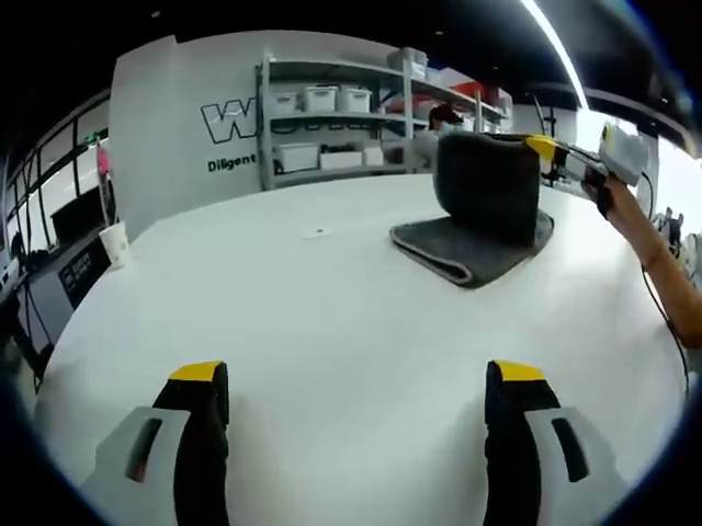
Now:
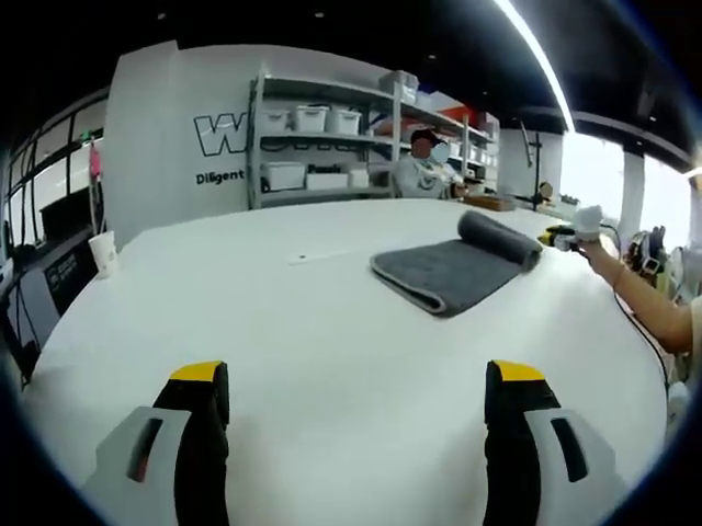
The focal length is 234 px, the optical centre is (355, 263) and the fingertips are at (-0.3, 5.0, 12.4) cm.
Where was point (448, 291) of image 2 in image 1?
[473, 262]
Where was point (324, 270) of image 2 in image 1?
[340, 244]
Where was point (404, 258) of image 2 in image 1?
[425, 229]
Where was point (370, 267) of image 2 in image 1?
[389, 239]
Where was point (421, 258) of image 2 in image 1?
[443, 228]
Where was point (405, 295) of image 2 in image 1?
[428, 265]
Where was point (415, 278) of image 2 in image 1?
[438, 249]
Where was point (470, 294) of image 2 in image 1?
[495, 264]
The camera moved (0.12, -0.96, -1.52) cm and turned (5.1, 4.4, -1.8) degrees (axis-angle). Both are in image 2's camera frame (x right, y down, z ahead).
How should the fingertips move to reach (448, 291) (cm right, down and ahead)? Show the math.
Same point in image 1: (473, 262)
Lens distortion: small
Without the rotation = (473, 262) rotated by (-5.1, -4.4, 1.8) degrees = (451, 286)
Parallax in y = 286 − 291 = -5 px, too small to triangulate
Depth ≈ 25.7 cm
Right of the camera ≈ 10.8 cm
Down from the camera ≈ 3.3 cm
Offset = (right, down, depth) − fingertips = (10.8, 3.3, 25.7) − (-0.3, 5.0, 12.4) = (11.1, -1.7, 13.3) cm
Would the fingertips close on that exact spot? no
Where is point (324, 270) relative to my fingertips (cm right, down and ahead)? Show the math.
Same point in image 1: (340, 244)
Lens distortion: small
Without the rotation = (340, 244) rotated by (-5.1, -4.4, 1.8) degrees = (322, 264)
Parallax in y = 264 − 270 = -6 px, too small to triangulate
Depth ≈ 34.2 cm
Right of the camera ≈ -4.7 cm
Down from the camera ≈ 0.9 cm
Offset = (right, down, depth) − fingertips = (-4.7, 0.9, 34.2) − (-0.3, 5.0, 12.4) = (-4.4, -4.1, 21.8) cm
Would the fingertips close on that exact spot? no
